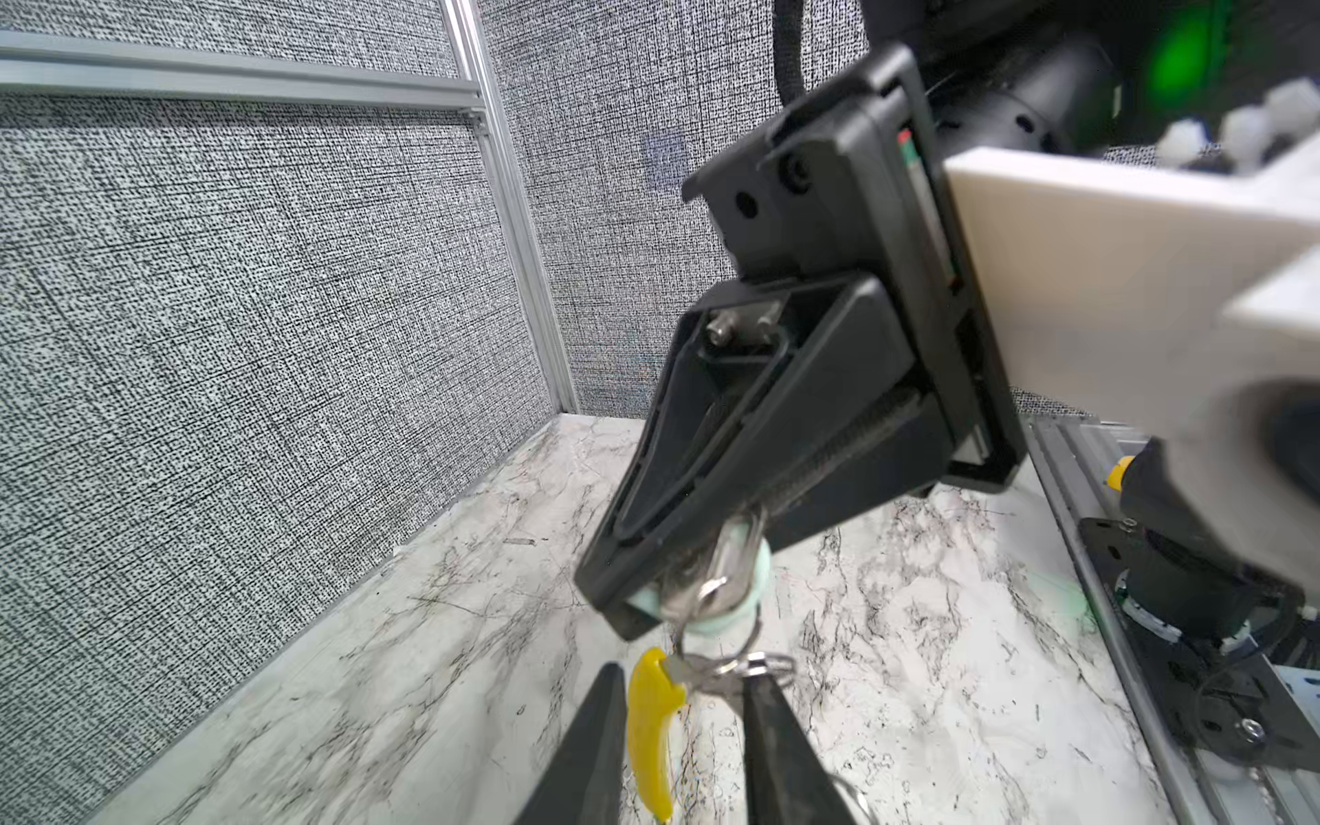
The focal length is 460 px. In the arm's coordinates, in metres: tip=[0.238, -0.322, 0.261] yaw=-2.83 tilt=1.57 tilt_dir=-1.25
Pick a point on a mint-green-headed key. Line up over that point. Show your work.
Mint-green-headed key: pixel (756, 579)
Going straight down, the gripper lands at: (676, 691)
Error right in the image ≈ 0.018 m
Error up in the image ≈ 0.000 m
Image right, in the arm's axes = (cos(yaw), sin(yaw)) = (cos(-2.83), sin(-2.83)) = (-0.952, -0.307)
Image up, in the arm's axes = (-sin(yaw), cos(yaw)) = (0.307, -0.952)
Move = error right × image right + error up × image up = 0.018 × (-0.952, -0.307) + 0.000 × (0.307, -0.952) = (-0.017, -0.006) m
Target = tip + move = (0.238, -0.322) + (-0.017, -0.006) = (0.221, -0.328) m
Length of the move = √((-0.017)² + (-0.006)²) = 0.018 m
Lined up before moving (within 0.02 m)? 0.018 < 0.02, so yes
